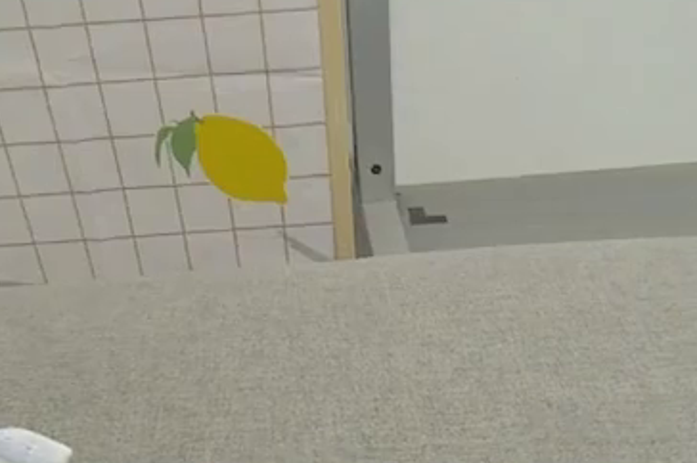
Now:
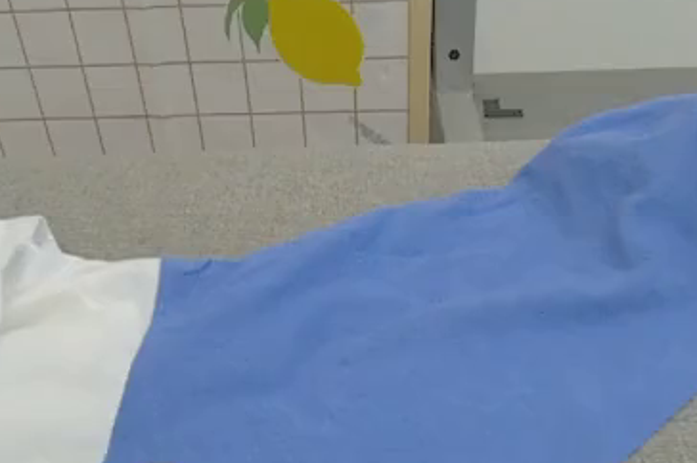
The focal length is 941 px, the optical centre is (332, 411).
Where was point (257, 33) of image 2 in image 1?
[186, 159]
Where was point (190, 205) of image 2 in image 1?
[108, 329]
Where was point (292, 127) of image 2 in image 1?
[223, 243]
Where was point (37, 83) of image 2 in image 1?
out of view
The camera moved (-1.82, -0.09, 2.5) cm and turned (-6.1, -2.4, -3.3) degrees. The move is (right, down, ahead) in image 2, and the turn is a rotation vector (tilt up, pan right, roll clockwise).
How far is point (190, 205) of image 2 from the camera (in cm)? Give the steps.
In image 1: (108, 329)
Lens distortion: small
Without the rotation = (108, 329) rotated by (6.1, 2.4, 3.3) degrees = (154, 216)
Parallax in x = 154 − 190 = -36 px
Pixels from centre = 154 − 332 = -178 px
Depth = (focal length × move right − pixels from centre × move ahead) / parallax = (941 × (-1.82) − (-178) × 2.5) / (-36) = (-1712.62 − (-445)) / (-36) = -1267.62 / (-36) = 35.2 cm
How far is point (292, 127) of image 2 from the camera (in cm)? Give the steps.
In image 1: (223, 243)
Lens distortion: small
Without the rotation = (223, 243) rotated by (6.1, 2.4, 3.3) degrees = (274, 133)
Parallax in x = 274 − 292 = -18 px
Pixels from centre = 274 − 332 = -58 px
Depth = (focal length × move right − pixels from centre × move ahead) / parallax = (941 × (-1.82) − (-58) × 2.5) / (-18) = (-1712.62 − (-145)) / (-18) = -1567.62 / (-18) = 87.1 cm
